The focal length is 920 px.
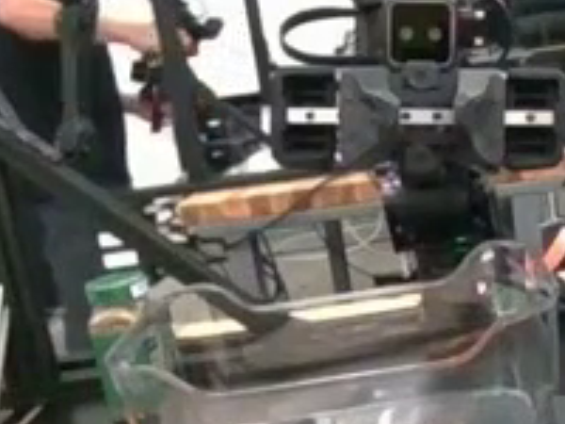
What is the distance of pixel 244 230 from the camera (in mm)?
1898

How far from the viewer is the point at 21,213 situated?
2.637 feet

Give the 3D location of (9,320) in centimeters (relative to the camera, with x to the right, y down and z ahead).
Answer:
(-21.7, 9.1, 80.4)

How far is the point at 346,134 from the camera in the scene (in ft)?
1.93

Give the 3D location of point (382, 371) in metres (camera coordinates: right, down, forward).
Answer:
(0.054, 0.085, 0.484)

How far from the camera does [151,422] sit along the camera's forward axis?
511mm

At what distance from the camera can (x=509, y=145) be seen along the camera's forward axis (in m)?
0.59

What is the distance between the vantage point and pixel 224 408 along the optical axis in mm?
496

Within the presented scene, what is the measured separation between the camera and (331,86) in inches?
23.59

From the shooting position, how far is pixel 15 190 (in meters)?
0.80

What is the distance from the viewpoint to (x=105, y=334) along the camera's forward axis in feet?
2.34
